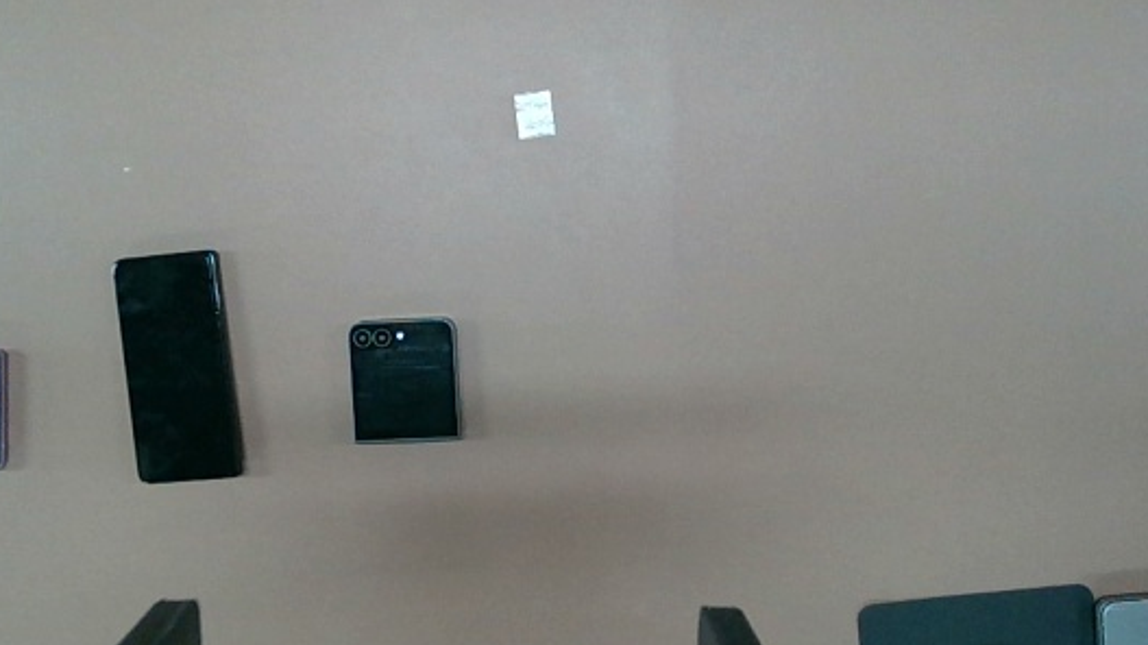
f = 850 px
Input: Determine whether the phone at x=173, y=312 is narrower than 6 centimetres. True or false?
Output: false
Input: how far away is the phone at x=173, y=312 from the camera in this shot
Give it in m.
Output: ~0.573 metres
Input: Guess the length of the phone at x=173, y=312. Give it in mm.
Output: ~154 millimetres
